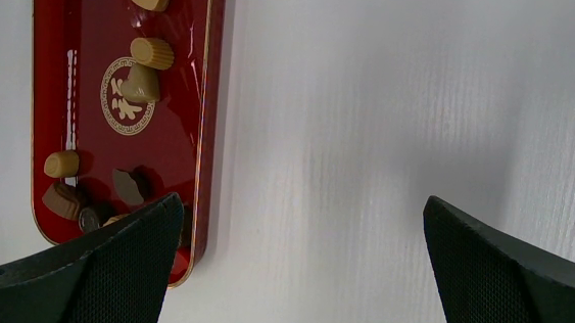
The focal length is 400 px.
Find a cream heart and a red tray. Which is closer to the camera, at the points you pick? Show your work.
Cream heart: pixel (140, 87), depth ~ 26.1 cm
Red tray: pixel (84, 34), depth ~ 29.6 cm
Comparison: 26.1 < 29.6
Answer: cream heart
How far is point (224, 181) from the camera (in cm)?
25.4
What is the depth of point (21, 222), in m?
0.36
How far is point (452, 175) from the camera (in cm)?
19.5
